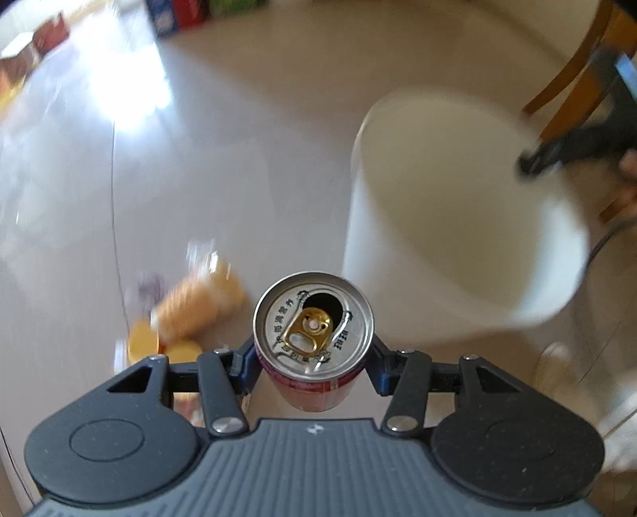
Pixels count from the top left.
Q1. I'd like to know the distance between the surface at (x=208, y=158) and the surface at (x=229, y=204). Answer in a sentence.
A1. The straight-line distance between the surface at (x=208, y=158) and the surface at (x=229, y=204) is 0.135 m.

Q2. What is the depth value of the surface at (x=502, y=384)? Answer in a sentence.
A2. From the viewpoint of this photo, the surface at (x=502, y=384) is 0.077 m away.

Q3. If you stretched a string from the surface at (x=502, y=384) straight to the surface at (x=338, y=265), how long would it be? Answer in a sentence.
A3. The straight-line distance between the surface at (x=502, y=384) and the surface at (x=338, y=265) is 0.403 m.

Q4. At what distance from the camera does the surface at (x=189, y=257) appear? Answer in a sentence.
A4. Relative to the camera, the surface at (x=189, y=257) sits at a depth of 0.464 m.

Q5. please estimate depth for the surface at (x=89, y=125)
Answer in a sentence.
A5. The surface at (x=89, y=125) has a depth from the camera of 0.611 m.

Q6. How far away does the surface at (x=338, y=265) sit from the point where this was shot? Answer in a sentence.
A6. The z-distance from the camera to the surface at (x=338, y=265) is 0.478 m.

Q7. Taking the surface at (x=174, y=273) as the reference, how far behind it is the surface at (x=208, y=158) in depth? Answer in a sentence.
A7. Relative to the camera, the surface at (x=208, y=158) is deeper than the surface at (x=174, y=273) by 0.091 m.

